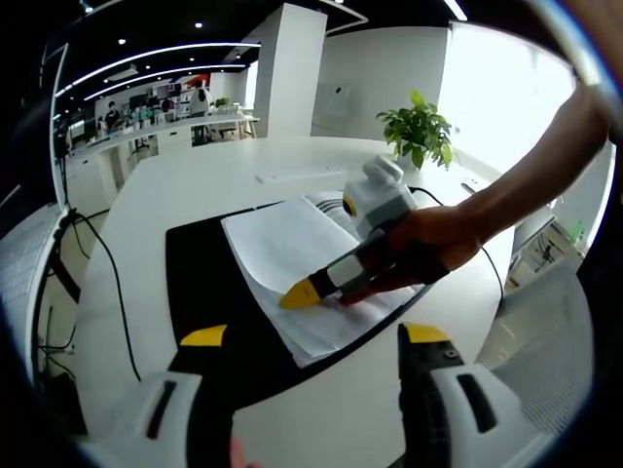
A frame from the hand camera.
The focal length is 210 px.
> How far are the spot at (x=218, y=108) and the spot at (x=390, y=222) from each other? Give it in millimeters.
That's roughly 4969 mm.
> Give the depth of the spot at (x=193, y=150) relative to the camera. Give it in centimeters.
76.9 cm, roughly.
